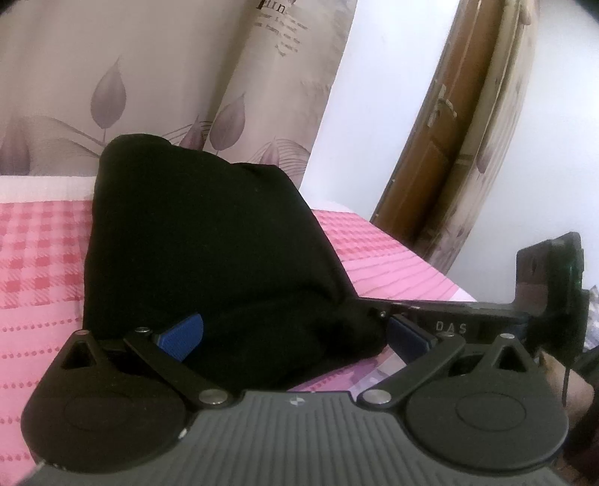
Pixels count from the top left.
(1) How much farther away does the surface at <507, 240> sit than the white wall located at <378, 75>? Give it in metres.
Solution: 0.630m
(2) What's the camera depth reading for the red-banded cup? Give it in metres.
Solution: I don't see the red-banded cup anywhere in the frame.
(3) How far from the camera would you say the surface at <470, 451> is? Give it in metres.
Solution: 0.035m
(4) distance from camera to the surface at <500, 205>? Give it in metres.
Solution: 1.205m
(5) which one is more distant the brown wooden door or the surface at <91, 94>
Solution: the brown wooden door
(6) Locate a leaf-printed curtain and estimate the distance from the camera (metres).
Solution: <157, 82>, 0.303m
